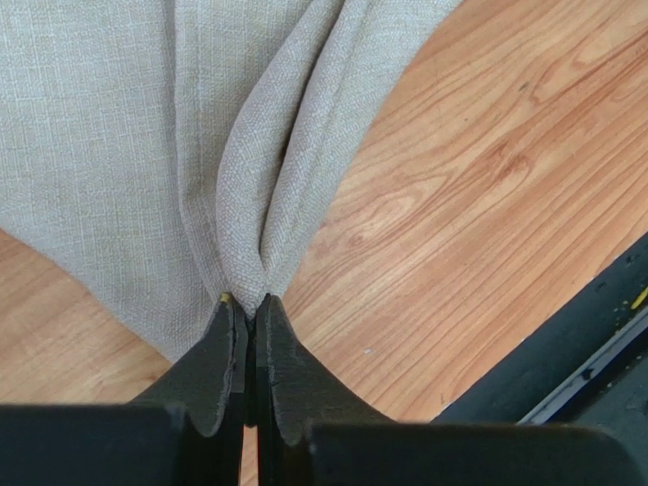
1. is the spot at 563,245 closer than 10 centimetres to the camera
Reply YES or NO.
NO
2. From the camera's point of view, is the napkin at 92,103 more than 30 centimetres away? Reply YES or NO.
NO
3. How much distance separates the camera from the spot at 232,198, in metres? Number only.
0.137
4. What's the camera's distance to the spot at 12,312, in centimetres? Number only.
16.4
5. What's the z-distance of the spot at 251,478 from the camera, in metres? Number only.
0.067
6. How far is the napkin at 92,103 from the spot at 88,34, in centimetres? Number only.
2.3
